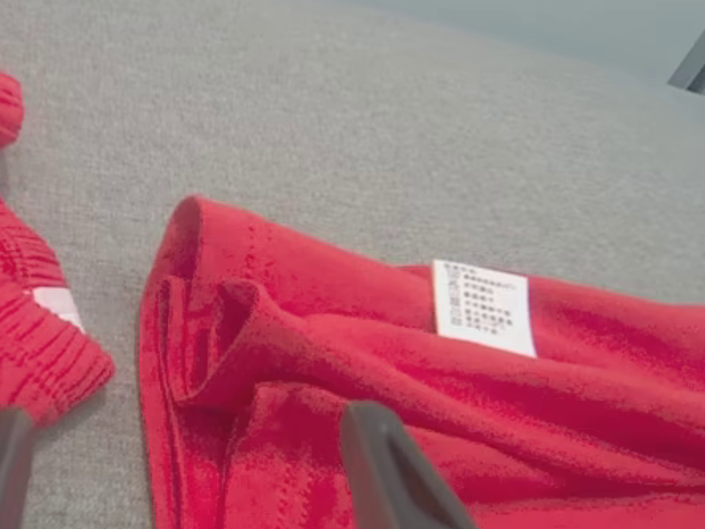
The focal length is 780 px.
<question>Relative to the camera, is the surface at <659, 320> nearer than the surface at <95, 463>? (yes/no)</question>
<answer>No</answer>
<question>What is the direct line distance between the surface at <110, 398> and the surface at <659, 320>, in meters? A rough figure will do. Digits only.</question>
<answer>0.16</answer>
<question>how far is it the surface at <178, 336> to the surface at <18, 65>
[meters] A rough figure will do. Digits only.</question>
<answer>0.14</answer>
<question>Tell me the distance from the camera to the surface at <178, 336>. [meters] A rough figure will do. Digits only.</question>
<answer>0.18</answer>
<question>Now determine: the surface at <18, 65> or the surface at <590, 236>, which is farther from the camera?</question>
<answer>surface at <590, 236></answer>
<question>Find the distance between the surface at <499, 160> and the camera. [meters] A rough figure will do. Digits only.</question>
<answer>0.33</answer>
